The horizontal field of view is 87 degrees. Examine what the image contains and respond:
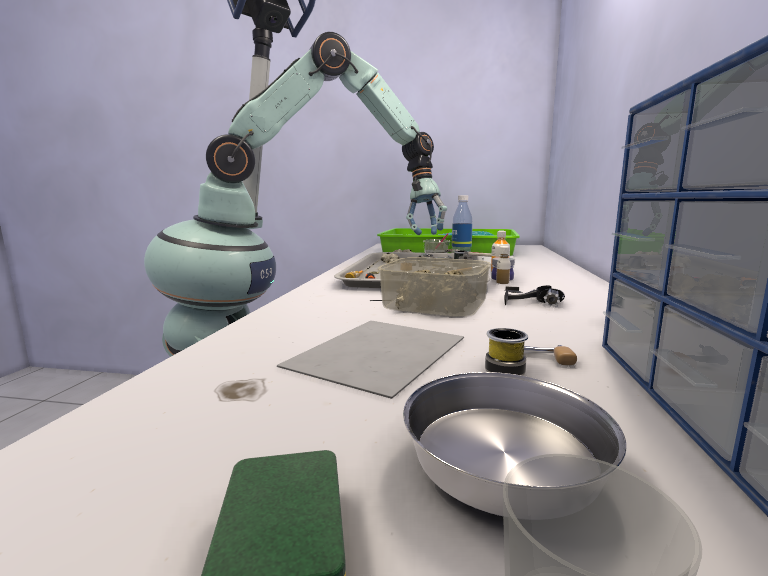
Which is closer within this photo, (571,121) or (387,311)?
(387,311)

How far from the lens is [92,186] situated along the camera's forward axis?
80.67 inches

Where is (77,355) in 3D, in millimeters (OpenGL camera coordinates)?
(-1747, -385, -2298)

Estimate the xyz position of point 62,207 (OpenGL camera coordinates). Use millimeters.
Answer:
(-1680, 421, -2107)

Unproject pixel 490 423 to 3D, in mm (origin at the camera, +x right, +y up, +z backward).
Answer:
(89, -113, -337)

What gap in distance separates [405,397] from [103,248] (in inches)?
90.20

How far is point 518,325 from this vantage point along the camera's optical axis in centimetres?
63.5

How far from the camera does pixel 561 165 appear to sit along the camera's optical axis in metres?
1.452

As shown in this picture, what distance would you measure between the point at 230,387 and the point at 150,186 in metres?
1.943

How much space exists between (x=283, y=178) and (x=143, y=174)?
0.732m

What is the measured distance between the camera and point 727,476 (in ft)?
0.947

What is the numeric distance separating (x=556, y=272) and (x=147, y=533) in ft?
3.462

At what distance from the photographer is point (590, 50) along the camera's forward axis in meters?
1.161

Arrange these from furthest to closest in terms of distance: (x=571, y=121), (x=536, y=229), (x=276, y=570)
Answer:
(x=536, y=229)
(x=571, y=121)
(x=276, y=570)

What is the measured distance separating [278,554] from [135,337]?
2400mm

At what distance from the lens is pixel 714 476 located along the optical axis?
28.9 centimetres

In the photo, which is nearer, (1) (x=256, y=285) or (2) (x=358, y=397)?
(2) (x=358, y=397)

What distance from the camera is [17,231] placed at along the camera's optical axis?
7.186 feet

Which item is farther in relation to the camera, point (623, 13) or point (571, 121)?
point (571, 121)

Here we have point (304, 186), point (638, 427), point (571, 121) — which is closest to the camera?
point (638, 427)

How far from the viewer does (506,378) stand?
360mm

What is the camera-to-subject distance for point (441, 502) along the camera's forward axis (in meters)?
0.266

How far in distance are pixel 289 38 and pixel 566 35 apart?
110.7cm
